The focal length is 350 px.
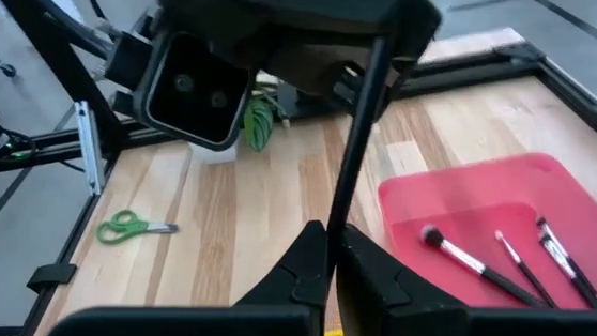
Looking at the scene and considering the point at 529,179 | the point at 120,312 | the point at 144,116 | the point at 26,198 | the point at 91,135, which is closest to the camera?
the point at 120,312

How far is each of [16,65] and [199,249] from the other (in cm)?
451.3

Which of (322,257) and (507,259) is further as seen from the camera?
(507,259)

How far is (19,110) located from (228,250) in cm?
340.3

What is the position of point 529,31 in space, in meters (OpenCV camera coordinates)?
(1.641, -0.970, 2.482)

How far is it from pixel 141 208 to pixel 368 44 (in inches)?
19.83

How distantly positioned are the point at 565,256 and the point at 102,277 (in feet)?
1.727

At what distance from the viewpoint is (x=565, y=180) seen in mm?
348

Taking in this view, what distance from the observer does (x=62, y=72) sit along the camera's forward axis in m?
0.527

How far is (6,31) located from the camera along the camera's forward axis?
4548 millimetres

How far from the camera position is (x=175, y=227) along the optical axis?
1.545 feet

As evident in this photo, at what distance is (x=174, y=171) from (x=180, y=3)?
47.9 centimetres

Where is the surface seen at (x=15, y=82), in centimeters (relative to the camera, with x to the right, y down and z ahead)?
(-275.7, -82.7, 337.5)

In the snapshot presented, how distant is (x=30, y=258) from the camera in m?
1.719

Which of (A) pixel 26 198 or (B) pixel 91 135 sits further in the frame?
(A) pixel 26 198

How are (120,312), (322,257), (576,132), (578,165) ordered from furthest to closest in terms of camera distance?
(576,132)
(578,165)
(322,257)
(120,312)

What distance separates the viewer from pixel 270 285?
66mm

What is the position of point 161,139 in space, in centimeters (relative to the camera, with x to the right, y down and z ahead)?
(-24.9, -5.1, 63.0)

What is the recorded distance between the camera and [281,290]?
0.208 feet

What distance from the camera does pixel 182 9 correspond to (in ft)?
0.388

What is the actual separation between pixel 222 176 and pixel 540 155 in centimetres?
41.3

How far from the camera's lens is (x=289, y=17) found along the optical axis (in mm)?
101

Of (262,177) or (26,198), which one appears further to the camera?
(26,198)
